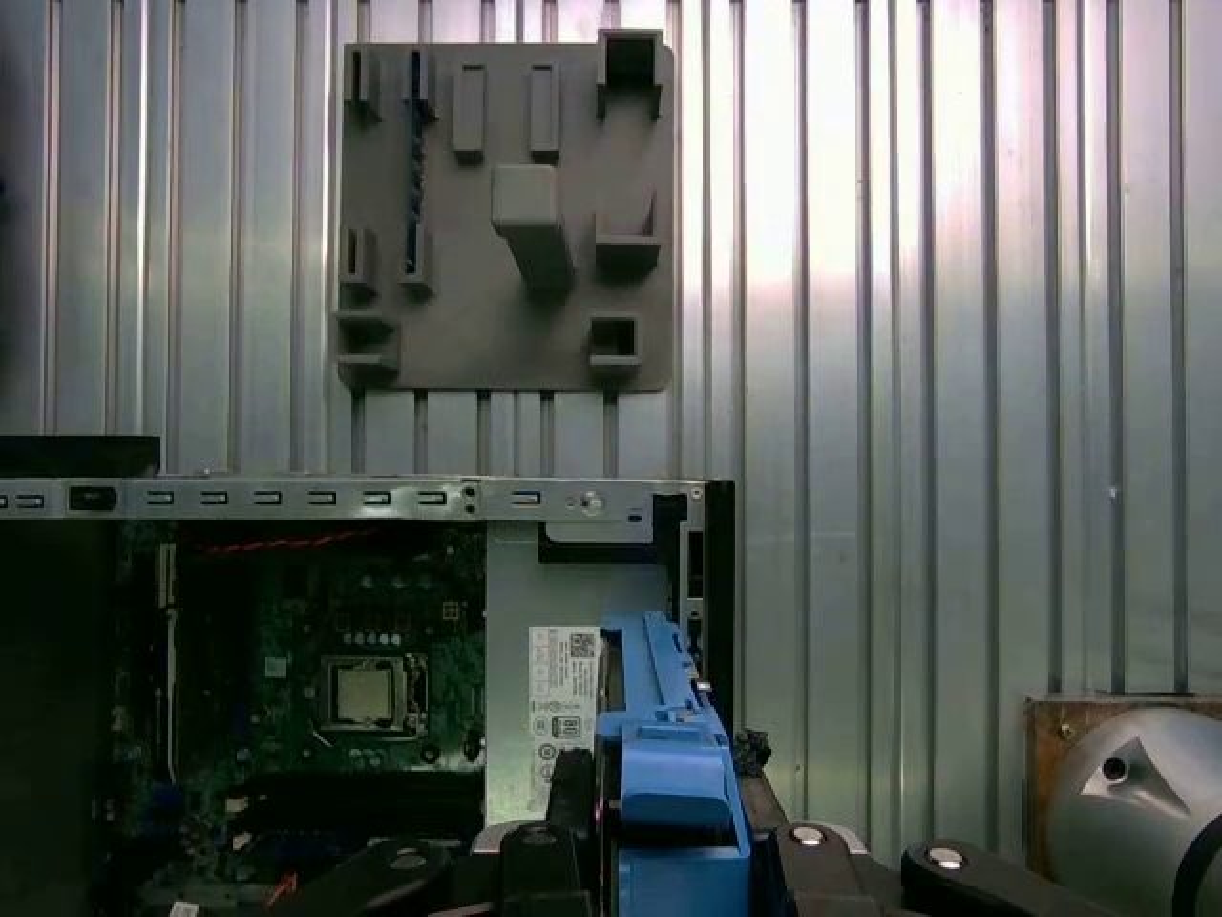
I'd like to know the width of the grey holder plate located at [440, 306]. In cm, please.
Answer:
The width of the grey holder plate located at [440, 306] is 20.6 centimetres.
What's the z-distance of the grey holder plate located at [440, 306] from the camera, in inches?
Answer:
The range from the camera to the grey holder plate located at [440, 306] is 18.3 inches.
